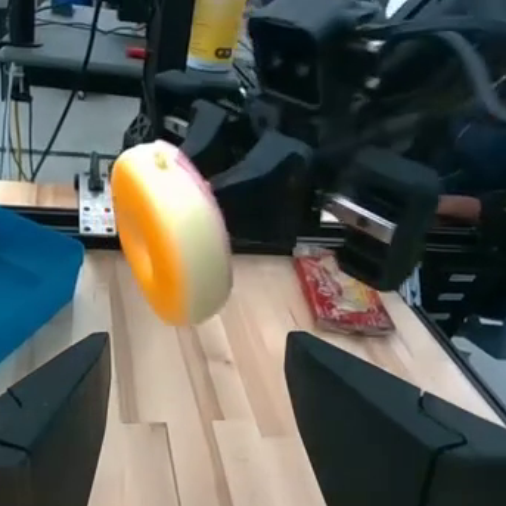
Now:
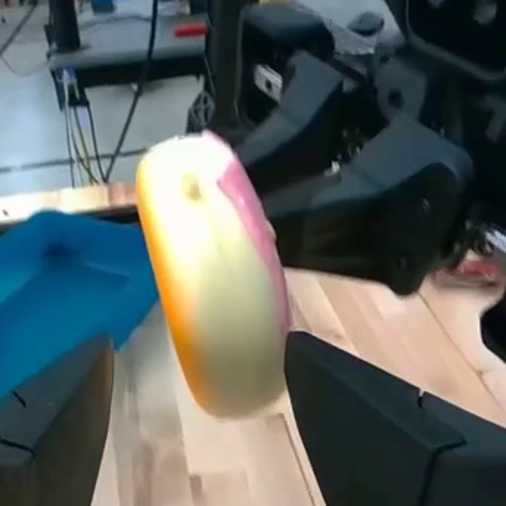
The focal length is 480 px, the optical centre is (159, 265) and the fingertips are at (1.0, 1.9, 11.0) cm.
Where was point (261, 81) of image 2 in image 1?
[170, 125]
